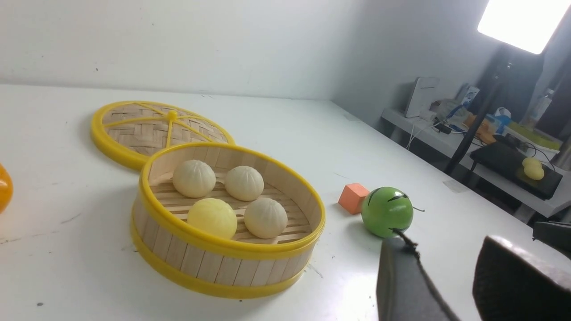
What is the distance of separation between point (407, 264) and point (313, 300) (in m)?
0.374

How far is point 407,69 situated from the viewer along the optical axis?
1393 millimetres

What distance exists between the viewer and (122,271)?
0.394 metres

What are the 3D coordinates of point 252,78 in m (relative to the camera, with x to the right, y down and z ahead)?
(-0.087, -0.213, 0.988)

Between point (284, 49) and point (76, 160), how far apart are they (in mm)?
608

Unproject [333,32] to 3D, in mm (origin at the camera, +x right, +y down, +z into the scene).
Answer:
(121, -352, 1065)

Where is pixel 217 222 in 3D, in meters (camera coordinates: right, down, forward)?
(-0.073, 0.059, 0.418)

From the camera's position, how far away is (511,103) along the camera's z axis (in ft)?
5.489

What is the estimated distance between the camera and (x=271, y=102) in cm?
104.9

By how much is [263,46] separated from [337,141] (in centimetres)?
28.5

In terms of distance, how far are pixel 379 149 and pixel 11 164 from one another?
775 millimetres

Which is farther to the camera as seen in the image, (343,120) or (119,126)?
(343,120)

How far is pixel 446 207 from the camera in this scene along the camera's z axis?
82.5 centimetres

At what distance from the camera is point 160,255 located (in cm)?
40.4

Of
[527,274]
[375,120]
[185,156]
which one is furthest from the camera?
[375,120]

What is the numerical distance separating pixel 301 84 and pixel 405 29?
1.347 feet

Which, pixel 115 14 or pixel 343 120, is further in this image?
pixel 343 120

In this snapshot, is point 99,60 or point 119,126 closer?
point 119,126

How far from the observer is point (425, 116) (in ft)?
5.193

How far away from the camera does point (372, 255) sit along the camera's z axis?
57.1cm

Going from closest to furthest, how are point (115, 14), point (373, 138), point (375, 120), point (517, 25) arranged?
point (115, 14), point (517, 25), point (373, 138), point (375, 120)

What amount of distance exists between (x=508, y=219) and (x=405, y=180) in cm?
23.9

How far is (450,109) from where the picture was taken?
1.658 metres
